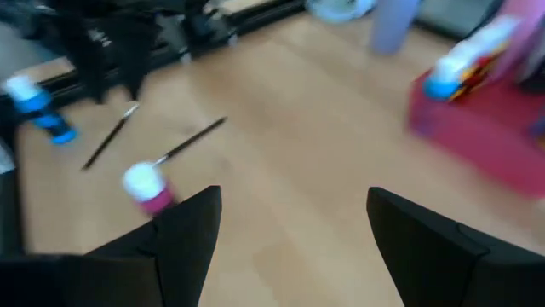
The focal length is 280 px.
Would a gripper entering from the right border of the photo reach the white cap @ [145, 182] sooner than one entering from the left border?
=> no
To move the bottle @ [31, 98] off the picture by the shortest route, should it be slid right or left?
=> left
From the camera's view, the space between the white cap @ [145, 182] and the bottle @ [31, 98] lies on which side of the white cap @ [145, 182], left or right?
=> left
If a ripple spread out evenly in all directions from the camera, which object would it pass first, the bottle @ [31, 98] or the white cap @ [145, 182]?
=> the white cap
